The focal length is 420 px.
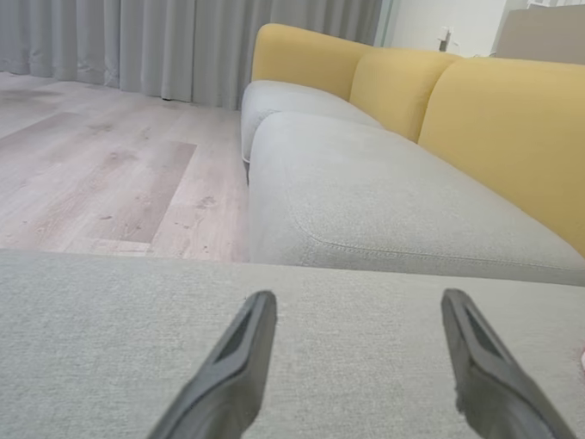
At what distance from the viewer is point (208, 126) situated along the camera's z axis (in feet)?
9.048

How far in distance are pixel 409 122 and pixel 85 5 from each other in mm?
2677

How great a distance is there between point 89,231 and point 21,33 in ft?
9.083

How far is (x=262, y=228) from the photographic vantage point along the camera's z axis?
766mm

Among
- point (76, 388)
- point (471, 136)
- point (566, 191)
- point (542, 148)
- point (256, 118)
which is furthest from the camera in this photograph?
point (256, 118)

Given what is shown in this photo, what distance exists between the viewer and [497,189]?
1.056m

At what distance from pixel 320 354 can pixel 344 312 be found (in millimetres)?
62

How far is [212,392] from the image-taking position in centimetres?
7.2

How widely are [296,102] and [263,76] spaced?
3.415 ft

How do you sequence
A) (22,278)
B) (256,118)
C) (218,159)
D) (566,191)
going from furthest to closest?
(218,159)
(256,118)
(566,191)
(22,278)

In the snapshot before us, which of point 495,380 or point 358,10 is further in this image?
point 358,10

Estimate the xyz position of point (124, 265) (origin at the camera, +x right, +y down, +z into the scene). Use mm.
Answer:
(-136, 39, 365)

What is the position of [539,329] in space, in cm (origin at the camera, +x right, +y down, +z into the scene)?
(21.6, 9.5, 33.3)

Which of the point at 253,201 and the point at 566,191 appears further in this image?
the point at 253,201

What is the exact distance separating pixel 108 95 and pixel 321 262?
308.3 cm

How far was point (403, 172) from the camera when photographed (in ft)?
2.823

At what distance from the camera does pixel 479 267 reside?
0.593 metres

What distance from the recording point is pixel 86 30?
3.321 meters

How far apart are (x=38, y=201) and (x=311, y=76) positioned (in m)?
1.800

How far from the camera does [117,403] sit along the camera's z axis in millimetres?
214

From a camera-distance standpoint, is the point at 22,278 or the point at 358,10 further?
the point at 358,10

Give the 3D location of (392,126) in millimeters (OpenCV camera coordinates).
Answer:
(441, -404, 1853)

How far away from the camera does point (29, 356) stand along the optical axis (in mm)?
242
